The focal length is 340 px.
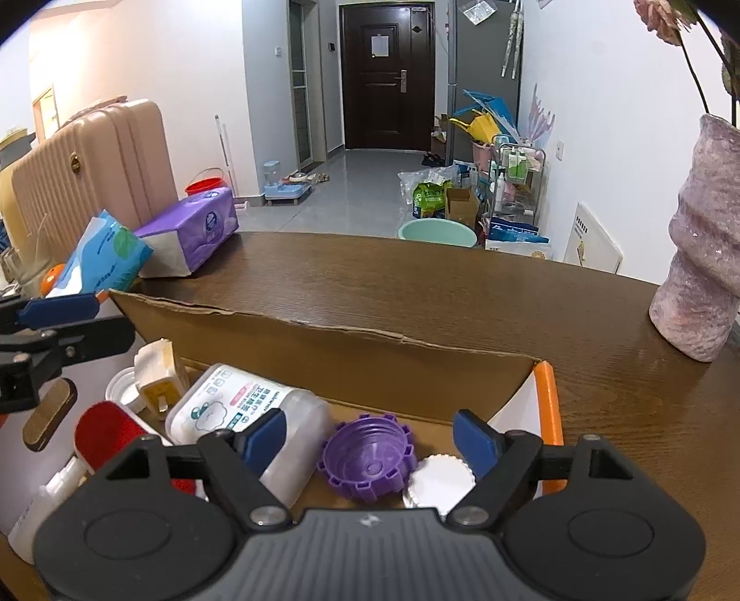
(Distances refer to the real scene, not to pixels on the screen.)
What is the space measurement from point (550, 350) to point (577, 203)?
3.750 ft

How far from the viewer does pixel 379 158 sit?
3714 millimetres

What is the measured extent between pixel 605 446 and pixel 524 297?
0.877ft

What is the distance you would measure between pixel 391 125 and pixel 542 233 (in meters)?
3.208

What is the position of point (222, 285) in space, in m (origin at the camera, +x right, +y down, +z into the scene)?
(-0.162, -0.053, 0.349)

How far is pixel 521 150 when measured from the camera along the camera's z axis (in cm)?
143.8

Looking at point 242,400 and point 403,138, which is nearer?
point 242,400

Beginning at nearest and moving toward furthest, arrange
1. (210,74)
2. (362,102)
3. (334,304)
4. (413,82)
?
(334,304), (210,74), (413,82), (362,102)

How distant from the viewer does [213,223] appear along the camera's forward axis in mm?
390

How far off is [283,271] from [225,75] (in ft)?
8.319

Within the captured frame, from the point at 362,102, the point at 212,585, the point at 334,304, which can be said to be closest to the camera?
the point at 212,585

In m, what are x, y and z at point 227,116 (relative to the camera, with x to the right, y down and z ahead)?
(-1.088, -1.644, 2.058)

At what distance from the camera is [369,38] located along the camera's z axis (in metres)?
3.040

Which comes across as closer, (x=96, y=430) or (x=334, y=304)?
(x=96, y=430)

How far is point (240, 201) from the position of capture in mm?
2563

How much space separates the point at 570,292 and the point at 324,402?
11.58 inches

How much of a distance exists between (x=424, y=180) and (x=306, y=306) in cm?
229.1

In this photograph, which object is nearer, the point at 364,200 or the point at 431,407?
the point at 431,407

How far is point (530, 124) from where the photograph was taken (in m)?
1.677

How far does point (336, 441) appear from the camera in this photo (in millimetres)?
181

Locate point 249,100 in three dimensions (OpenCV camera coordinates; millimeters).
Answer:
(-899, -1733, 2008)

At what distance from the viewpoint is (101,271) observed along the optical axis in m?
0.244

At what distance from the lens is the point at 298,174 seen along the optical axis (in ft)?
9.669
